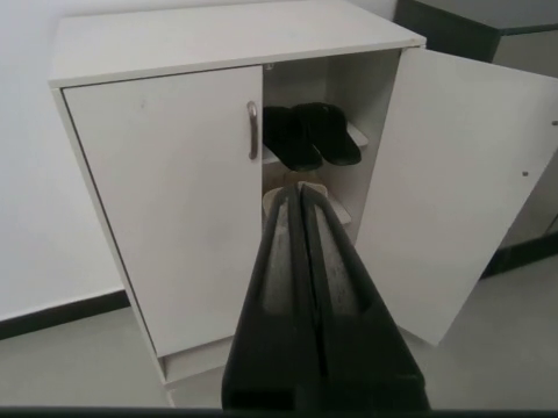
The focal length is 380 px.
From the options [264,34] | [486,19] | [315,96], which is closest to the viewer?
[264,34]

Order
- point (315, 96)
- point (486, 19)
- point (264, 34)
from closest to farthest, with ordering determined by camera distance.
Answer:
1. point (264, 34)
2. point (486, 19)
3. point (315, 96)

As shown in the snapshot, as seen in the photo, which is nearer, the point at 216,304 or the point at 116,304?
the point at 216,304

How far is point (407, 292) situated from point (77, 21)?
33.01 inches

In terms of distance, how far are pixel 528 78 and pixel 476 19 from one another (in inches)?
8.77

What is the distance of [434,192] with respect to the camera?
0.71 metres

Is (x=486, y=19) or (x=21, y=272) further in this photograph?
(x=21, y=272)

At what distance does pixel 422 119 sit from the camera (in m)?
0.65

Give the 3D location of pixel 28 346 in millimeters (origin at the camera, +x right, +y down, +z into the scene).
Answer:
(-661, 364, 974)

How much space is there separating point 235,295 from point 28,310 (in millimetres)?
590

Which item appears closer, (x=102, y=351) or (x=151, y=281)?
(x=151, y=281)

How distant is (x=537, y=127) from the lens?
0.57 metres

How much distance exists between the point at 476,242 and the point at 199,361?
2.307ft

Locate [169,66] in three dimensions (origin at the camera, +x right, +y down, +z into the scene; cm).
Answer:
(-13.8, -17.8, 47.3)

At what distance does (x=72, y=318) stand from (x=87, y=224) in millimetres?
329

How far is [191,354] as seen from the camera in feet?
3.15

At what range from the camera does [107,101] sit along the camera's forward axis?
467mm

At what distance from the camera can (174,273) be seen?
69.8 centimetres

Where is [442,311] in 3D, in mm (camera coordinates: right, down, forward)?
(366, 231, 855)

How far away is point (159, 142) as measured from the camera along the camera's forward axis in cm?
52.9

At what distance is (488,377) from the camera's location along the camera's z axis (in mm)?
1091

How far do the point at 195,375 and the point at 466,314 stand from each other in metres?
0.84

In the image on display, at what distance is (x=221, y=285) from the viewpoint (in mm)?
768
